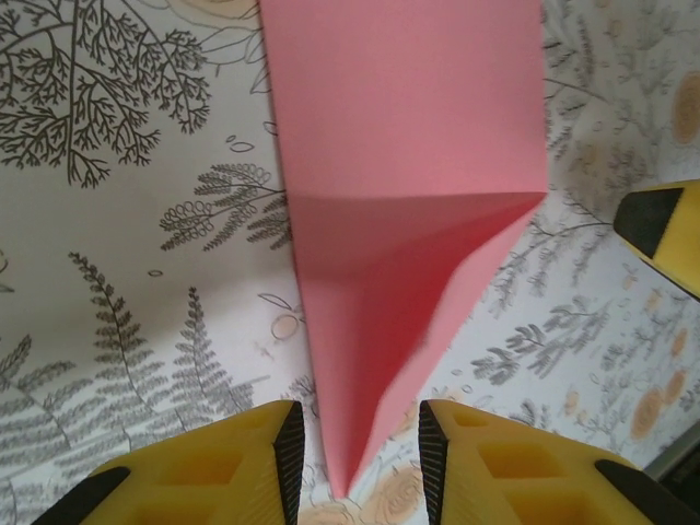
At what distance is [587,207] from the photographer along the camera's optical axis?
20.4 centimetres

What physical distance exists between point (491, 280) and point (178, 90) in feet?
0.441

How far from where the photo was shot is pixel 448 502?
0.069 m

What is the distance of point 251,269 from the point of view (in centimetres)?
12.1

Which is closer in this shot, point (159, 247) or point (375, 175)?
point (159, 247)

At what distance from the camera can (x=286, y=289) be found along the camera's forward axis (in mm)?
128

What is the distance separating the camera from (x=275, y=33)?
111mm

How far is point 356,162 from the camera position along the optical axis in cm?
13.1

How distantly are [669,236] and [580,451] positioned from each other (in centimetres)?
13.7

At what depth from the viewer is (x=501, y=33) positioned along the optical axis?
0.151m

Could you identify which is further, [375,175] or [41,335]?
[375,175]

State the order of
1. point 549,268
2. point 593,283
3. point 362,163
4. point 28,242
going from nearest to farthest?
point 28,242, point 362,163, point 549,268, point 593,283

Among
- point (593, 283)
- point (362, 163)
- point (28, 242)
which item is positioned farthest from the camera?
point (593, 283)

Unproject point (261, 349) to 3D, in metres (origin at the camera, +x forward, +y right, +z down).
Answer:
(0.128, -0.028, 0.026)

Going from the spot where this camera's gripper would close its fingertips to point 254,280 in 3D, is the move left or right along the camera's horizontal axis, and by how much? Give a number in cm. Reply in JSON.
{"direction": "left", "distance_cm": 3.0}

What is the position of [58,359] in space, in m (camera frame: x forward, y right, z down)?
(0.101, -0.070, 0.023)

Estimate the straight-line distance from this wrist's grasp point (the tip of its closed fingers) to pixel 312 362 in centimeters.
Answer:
4.8

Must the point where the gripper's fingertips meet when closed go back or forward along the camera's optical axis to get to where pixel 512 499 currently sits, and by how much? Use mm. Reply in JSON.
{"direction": "back", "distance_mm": 38}

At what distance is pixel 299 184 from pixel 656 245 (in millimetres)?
142

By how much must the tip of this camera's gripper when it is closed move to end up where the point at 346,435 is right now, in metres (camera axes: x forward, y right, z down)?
(0.055, -0.004, 0.026)

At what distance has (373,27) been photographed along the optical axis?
0.411 feet

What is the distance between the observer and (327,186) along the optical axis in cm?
12.8

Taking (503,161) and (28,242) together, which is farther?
(503,161)

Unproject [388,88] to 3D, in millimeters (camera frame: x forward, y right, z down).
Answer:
(132, 11, -54)

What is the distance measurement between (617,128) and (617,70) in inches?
1.03

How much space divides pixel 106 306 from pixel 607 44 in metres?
0.219
